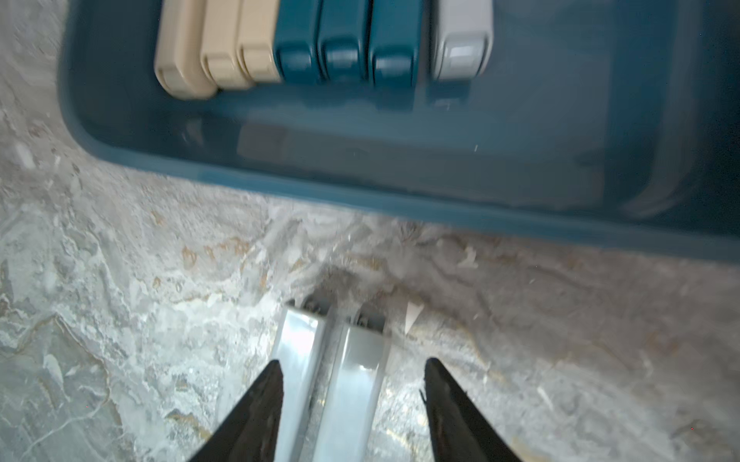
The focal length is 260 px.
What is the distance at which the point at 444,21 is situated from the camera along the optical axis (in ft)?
0.426

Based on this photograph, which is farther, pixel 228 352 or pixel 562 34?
pixel 228 352

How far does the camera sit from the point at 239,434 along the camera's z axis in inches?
2.51

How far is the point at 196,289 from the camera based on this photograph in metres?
0.195

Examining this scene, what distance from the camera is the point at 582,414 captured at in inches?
5.72

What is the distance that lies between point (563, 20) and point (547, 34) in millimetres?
11

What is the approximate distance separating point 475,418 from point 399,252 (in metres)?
0.107

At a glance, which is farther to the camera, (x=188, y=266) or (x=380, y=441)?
(x=188, y=266)

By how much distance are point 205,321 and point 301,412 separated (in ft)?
0.333

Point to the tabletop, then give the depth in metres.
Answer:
[120, 320], 0.206 metres

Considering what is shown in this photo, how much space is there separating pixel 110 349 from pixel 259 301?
0.440 feet

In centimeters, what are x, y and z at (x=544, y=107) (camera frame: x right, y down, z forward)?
(11.2, -6.6, 15.2)

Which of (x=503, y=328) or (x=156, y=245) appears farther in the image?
(x=156, y=245)

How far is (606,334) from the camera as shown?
0.479 ft

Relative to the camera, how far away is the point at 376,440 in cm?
16.4

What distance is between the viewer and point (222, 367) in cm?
18.7

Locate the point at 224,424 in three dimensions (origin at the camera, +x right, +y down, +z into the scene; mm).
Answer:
(-34, 47, 67)

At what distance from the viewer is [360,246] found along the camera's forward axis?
17.4 centimetres
